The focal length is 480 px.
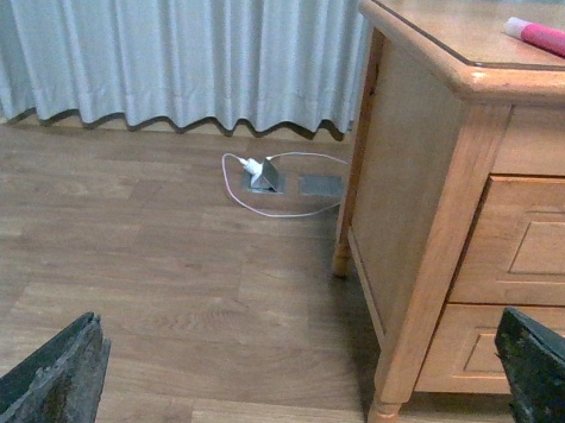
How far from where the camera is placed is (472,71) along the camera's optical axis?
14.88 inches

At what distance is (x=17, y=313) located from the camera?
82.5 cm

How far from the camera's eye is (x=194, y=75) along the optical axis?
1.502m

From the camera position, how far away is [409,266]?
511mm

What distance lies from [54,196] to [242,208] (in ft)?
1.561

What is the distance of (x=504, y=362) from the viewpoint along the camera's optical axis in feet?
0.326

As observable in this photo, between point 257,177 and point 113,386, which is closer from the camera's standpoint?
point 113,386

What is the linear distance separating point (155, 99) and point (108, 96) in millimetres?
153

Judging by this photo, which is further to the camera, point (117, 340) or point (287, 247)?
point (287, 247)

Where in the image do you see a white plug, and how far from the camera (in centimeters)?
(250, 166), 132.8 centimeters

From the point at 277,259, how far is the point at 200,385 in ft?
1.186

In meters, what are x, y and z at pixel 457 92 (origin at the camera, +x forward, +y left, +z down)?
(0.387, -0.136, -0.093)

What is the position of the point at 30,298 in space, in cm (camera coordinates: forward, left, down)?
(85.6, 47.7, 16.5)

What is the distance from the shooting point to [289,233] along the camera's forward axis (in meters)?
1.107

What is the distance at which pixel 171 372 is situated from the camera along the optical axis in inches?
29.12

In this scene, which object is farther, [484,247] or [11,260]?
[11,260]

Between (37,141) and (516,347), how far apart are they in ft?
5.167

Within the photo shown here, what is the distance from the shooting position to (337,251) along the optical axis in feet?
3.140
